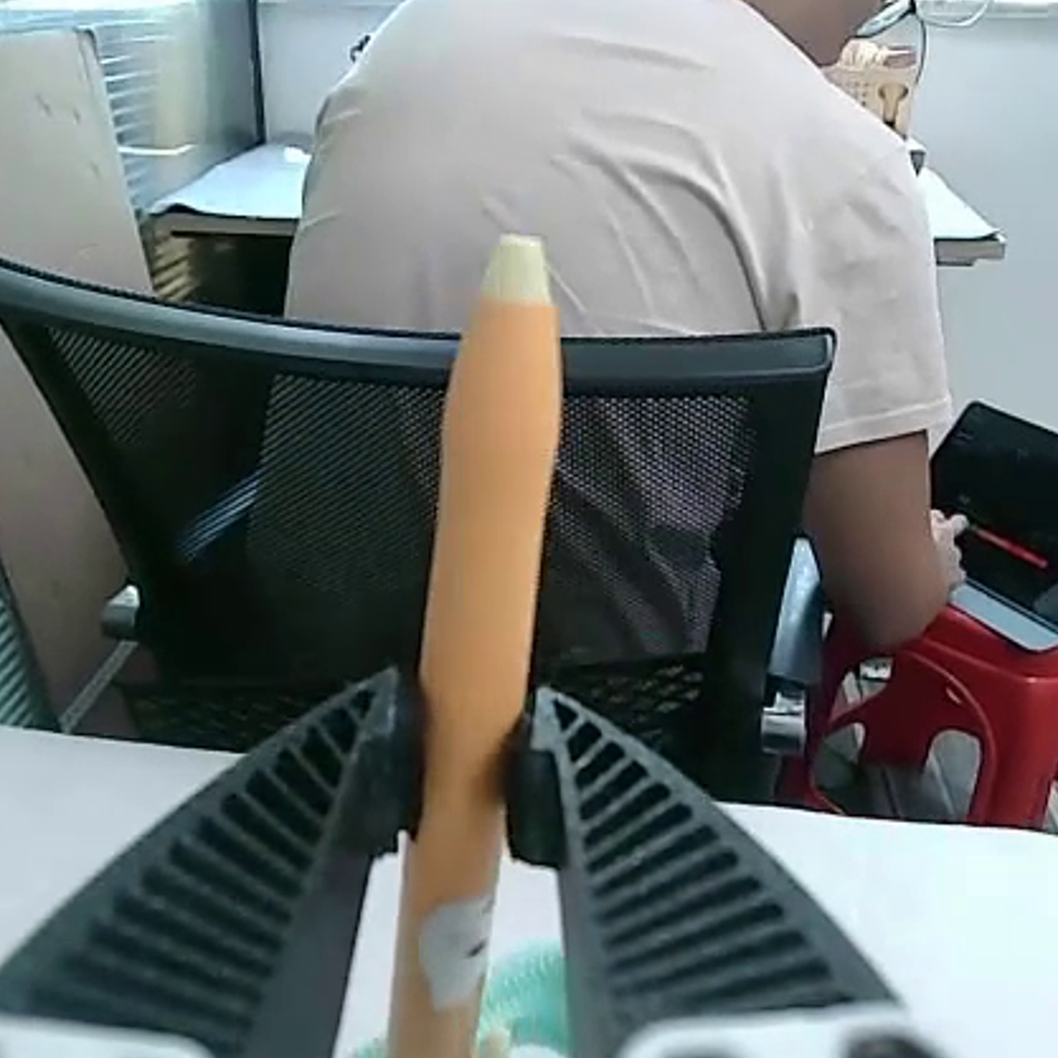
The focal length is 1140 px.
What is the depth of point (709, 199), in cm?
68.8
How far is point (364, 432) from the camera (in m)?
0.62
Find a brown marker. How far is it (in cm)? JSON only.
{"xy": [506, 402], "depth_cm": 12.9}
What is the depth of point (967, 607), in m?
1.30
